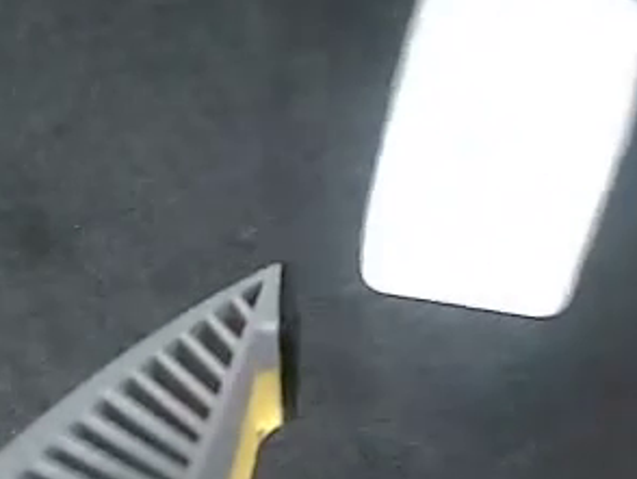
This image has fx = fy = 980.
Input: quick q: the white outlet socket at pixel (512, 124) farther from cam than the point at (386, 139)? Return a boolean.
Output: False
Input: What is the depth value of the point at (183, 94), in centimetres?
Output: 15.2 cm
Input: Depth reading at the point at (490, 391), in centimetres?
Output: 17.7 cm
